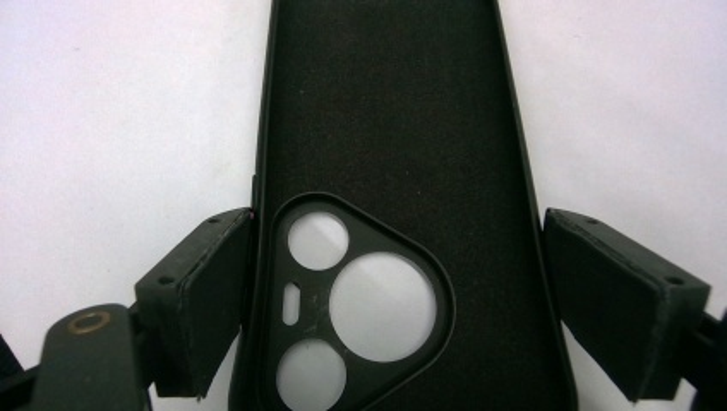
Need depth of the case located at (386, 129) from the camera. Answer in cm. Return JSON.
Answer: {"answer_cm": 10}
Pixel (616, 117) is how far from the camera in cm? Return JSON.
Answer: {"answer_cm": 12}
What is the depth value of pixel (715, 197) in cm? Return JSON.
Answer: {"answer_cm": 11}
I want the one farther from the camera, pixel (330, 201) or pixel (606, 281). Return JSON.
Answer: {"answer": "pixel (330, 201)"}
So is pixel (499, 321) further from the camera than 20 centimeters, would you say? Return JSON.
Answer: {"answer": false}
